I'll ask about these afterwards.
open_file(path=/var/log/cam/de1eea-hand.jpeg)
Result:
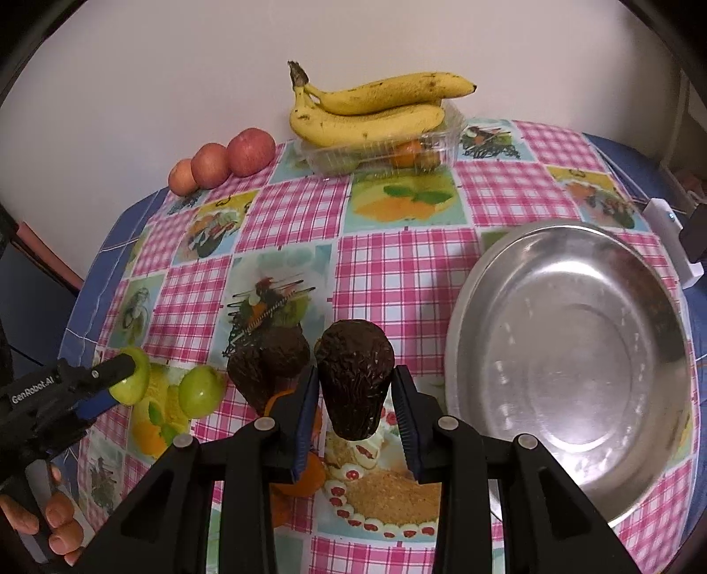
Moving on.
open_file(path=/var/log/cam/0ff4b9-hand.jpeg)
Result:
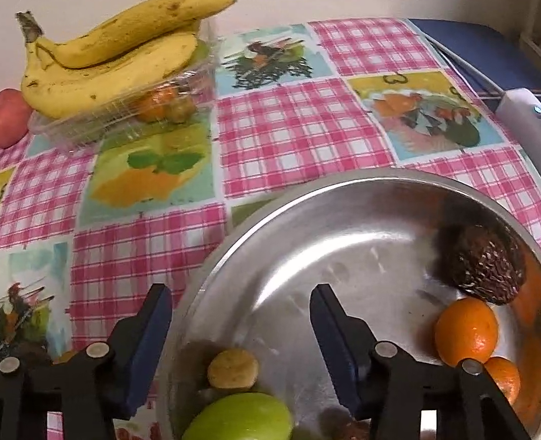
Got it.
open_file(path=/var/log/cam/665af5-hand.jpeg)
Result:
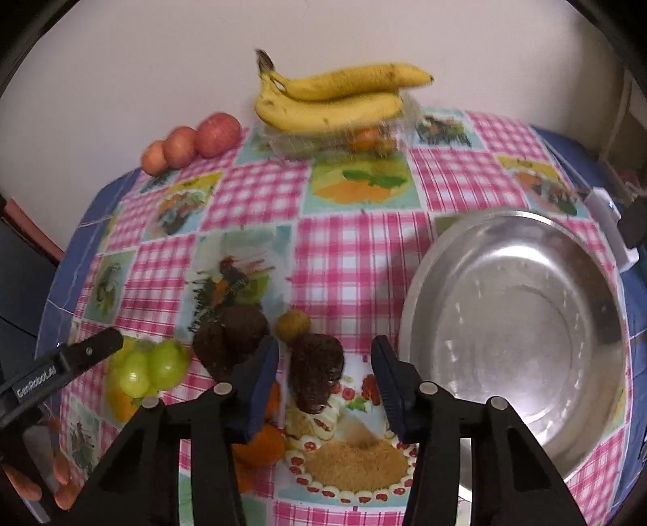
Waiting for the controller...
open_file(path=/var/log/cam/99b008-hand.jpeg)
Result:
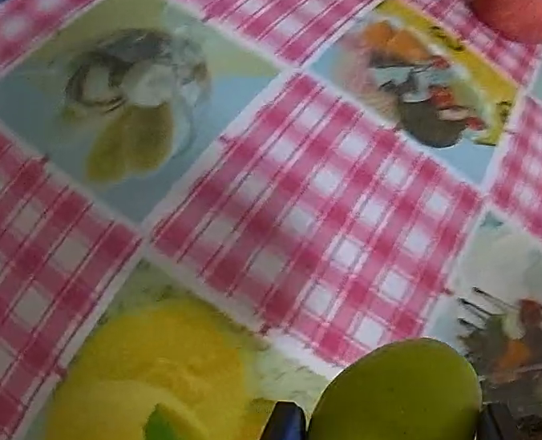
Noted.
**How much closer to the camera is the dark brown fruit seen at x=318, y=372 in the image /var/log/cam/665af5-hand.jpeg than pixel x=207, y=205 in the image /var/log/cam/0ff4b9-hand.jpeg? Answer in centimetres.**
6 cm

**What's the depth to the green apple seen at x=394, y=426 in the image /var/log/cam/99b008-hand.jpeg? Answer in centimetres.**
approx. 10 cm

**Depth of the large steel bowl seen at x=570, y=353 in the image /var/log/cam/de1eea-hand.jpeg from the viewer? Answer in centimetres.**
approx. 15 cm

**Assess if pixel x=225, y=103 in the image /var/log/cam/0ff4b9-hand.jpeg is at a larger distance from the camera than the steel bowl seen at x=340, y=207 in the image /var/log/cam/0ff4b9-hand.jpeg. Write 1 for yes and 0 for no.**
1

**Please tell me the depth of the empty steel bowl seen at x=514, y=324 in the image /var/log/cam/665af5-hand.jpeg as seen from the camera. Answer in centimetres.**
approx. 16 cm

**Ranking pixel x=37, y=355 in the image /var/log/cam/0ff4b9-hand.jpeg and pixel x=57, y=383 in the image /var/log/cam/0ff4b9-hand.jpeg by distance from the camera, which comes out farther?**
pixel x=37, y=355 in the image /var/log/cam/0ff4b9-hand.jpeg

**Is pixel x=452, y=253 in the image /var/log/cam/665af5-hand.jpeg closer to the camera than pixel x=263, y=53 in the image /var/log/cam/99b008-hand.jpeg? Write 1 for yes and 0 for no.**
1

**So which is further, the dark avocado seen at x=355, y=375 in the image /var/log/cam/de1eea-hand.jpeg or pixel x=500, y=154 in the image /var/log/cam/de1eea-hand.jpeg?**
pixel x=500, y=154 in the image /var/log/cam/de1eea-hand.jpeg

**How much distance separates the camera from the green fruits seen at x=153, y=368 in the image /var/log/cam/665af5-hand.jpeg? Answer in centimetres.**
approx. 17 cm

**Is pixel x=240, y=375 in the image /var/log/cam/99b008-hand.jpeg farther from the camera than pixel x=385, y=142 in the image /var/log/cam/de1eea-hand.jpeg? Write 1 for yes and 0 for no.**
0

